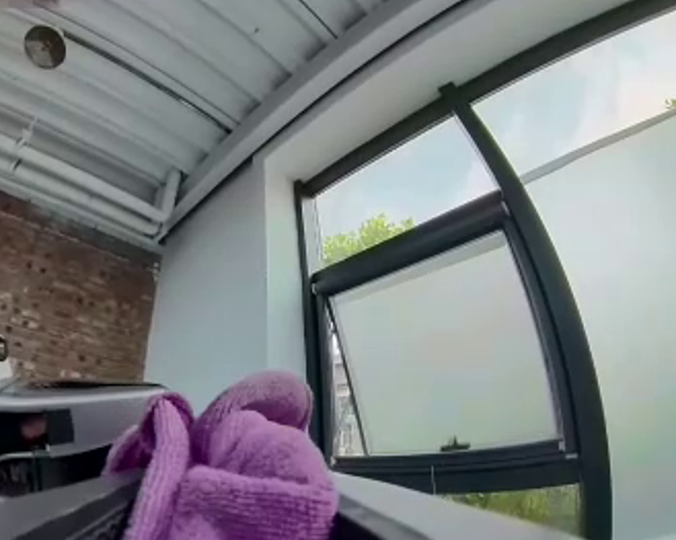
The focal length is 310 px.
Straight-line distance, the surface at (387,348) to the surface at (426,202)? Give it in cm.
62.7 centimeters.
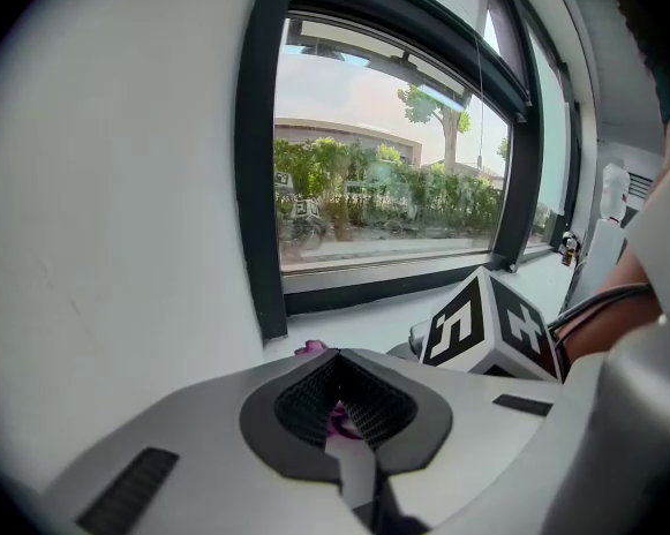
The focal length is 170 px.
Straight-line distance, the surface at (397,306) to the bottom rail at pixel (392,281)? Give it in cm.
5.5 centimeters.
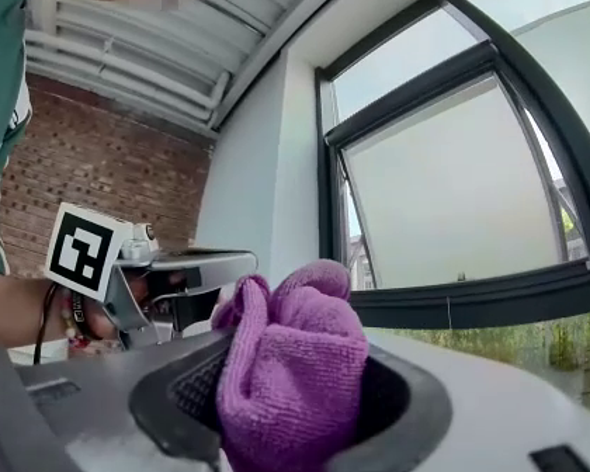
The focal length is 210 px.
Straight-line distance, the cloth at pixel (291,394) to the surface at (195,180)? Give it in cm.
183.9 centimeters.
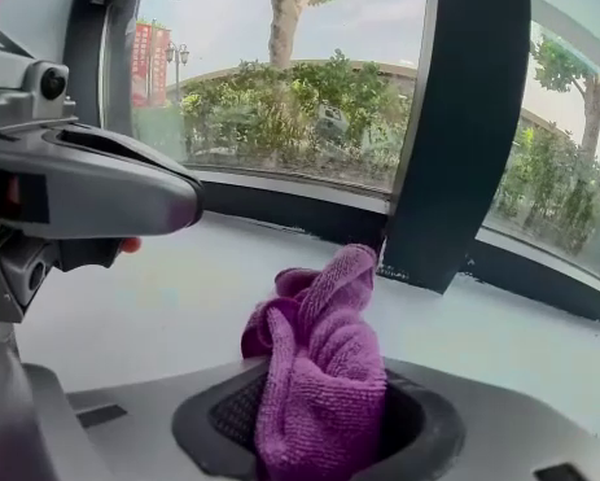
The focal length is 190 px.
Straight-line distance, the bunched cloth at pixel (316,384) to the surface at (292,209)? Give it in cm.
20.6 centimeters.
